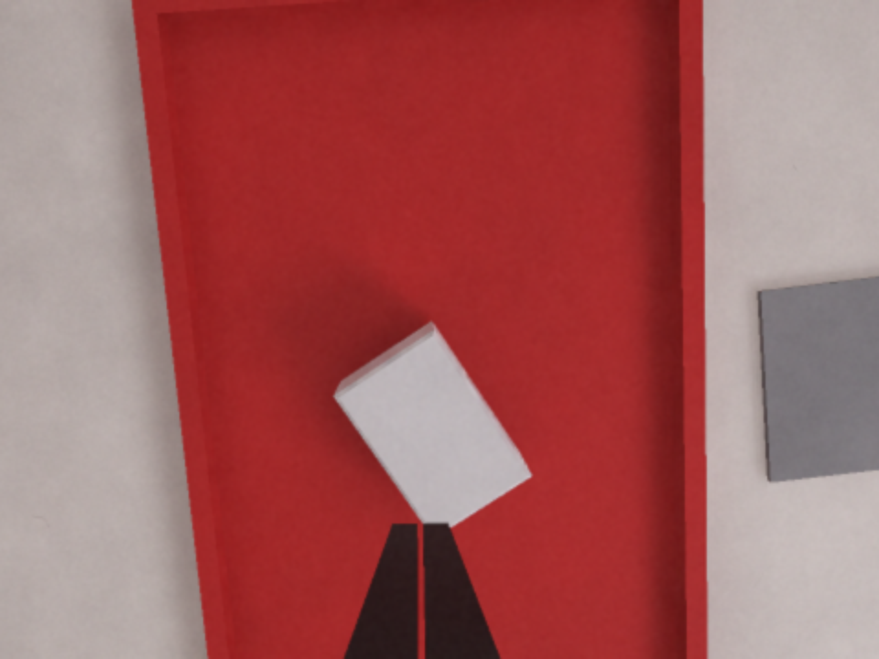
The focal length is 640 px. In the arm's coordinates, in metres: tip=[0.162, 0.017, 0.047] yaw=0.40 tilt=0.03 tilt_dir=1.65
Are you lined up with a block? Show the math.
Block: pixel (431, 429)
Where the gripper would land: (416, 424)
Error right in the picture ~ 0.005 m
Error up in the picture ~ -0.002 m
Picture right, in the arm's axes = (cos(yaw), sin(yaw)) = (cos(0.40), sin(0.40)) = (0.921, 0.389)
Picture up, in the arm's axes = (-sin(yaw), cos(yaw)) = (-0.389, 0.921)
Move = error right * picture right + error up * picture up = 0.005 * (0.921, 0.389) + (-0.002) * (-0.389, 0.921) = (0.005, 0.000) m
Goal = tip + move = (0.162, 0.017) + (0.005, 0.000) = (0.167, 0.017) m
Length of the move = sqrt(0.005**2 + 0.000**2) = 0.005 m
Lined up (within 0.02 m)? 0.005 < 0.02, so yes
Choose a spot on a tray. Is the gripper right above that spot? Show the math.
Tray: pixel (471, 231)
Where the gripper would land: (416, 424)
Error right in the picture ~ 0.020 m
Error up in the picture ~ 0.059 m
Picture right, in the arm's axes = (cos(yaw), sin(yaw)) = (cos(0.40), sin(0.40)) = (0.921, 0.389)
Picture up, in the arm's axes = (-sin(yaw), cos(yaw)) = (-0.389, 0.921)
Move = error right * picture right + error up * picture up = 0.020 * (0.921, 0.389) + 0.059 * (-0.389, 0.921) = (-0.005, 0.062) m
Goal = tip + move = (0.162, 0.017) + (-0.005, 0.062) = (0.157, 0.079) m
Length of the move = sqrt((-0.005)**2 + 0.062**2) = 0.062 m
Lined up (within 0.02 m)? 0.062 >= 0.02, so no
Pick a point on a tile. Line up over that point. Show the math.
Tile: pixel (863, 374)
Where the gripper would land: (416, 424)
Error right in the picture ~ 0.155 m
Error up in the picture ~ 0.009 m
Picture right, in the arm's axes = (cos(yaw), sin(yaw)) = (cos(0.40), sin(0.40)) = (0.921, 0.389)
Picture up, in the arm's axes = (-sin(yaw), cos(yaw)) = (-0.389, 0.921)
Move = error right * picture right + error up * picture up = 0.155 * (0.921, 0.389) + 0.009 * (-0.389, 0.921) = (0.139, 0.069) m
Goal = tip + move = (0.162, 0.017) + (0.139, 0.069) = (0.301, 0.086) m
Length of the move = sqrt(0.139**2 + 0.069**2) = 0.155 m
Lined up already (within 0.02 m)? 0.155 >= 0.02, so no
